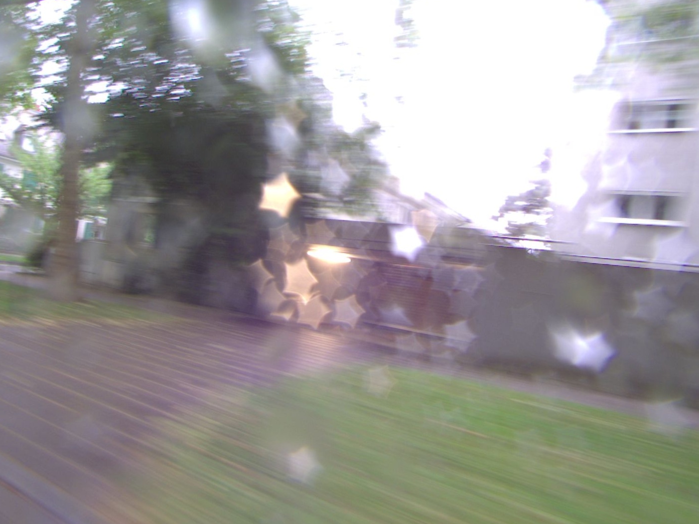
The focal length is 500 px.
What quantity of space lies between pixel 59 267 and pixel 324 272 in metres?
7.40

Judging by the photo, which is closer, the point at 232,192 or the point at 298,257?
the point at 298,257

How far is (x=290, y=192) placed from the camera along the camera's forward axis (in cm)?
1293

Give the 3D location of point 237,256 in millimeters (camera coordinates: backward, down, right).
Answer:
(-15381, -138, -3452)

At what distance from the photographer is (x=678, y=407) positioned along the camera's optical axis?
7.96 meters

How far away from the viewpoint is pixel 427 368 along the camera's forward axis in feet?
29.6

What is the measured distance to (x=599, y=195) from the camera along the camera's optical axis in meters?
15.6

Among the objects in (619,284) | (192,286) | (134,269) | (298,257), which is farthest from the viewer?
(134,269)

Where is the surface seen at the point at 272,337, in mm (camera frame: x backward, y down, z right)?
(-10396, 1533, -1609)

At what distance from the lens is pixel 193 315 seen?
12591 millimetres

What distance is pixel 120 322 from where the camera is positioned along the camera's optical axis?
9.58 m

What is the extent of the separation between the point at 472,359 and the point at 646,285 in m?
3.88

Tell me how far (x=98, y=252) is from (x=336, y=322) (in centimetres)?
849

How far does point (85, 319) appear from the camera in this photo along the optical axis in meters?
9.12

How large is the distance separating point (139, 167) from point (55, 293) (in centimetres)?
633

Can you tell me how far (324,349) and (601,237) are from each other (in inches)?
414

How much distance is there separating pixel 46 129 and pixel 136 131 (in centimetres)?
384

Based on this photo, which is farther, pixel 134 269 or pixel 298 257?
pixel 134 269

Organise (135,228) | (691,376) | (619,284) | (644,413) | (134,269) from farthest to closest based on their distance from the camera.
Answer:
(135,228) → (134,269) → (619,284) → (691,376) → (644,413)

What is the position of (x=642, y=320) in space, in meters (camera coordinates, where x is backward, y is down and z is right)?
(-8.81, 1.02, 5.30)

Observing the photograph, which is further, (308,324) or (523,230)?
(523,230)

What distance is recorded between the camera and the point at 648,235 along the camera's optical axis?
14.8 meters

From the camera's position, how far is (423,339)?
617 inches
